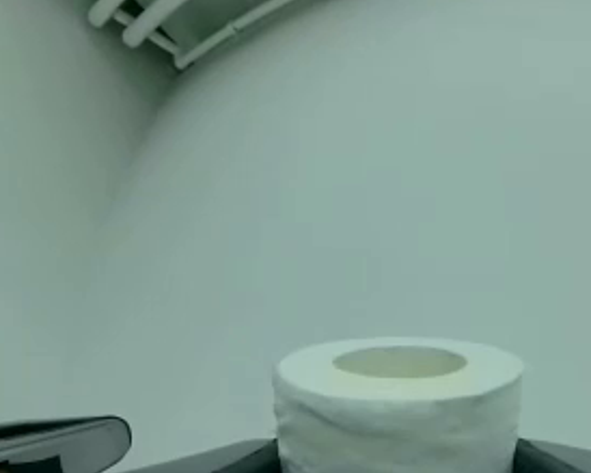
Taking depth into account, pixel <199, 37> and pixel <165, 126> are 1.7 ft apart.
By my estimate, pixel <212, 212> is 2.5 ft from the camera.
The nearer to the camera, of pixel <210, 93> and pixel <199, 37>, is pixel <210, 93>.
In the real scene, pixel <212, 212> and pixel <423, 281> are separated by 1.7 ft, point to point.
From the camera's viewpoint, the farther of pixel <190, 20> and pixel <223, 197> is pixel <190, 20>.
